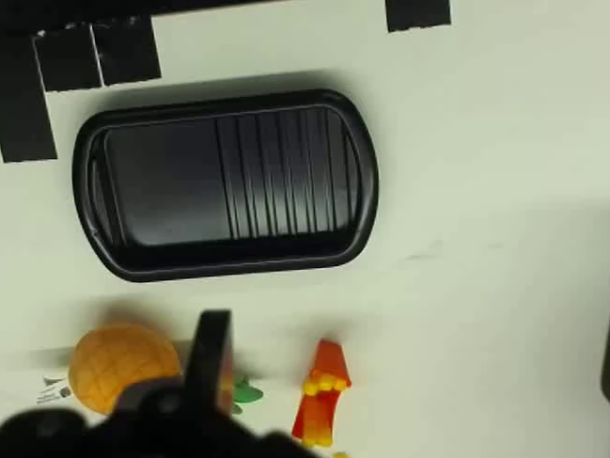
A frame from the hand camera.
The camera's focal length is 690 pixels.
**Edge to edge, how wide is the plush pineapple at <121, 365>? Roughly is fine. Say it as you would aloud.**
Six centimetres.

**What's the z-distance of the plush pineapple at <121, 365> from the camera? Roughly is fine. Say it as you would aloud.**
Sixty centimetres.

**How long is the plush pineapple at <121, 365> please? Roughly is fine. Say it as you would aloud.**
Ten centimetres.

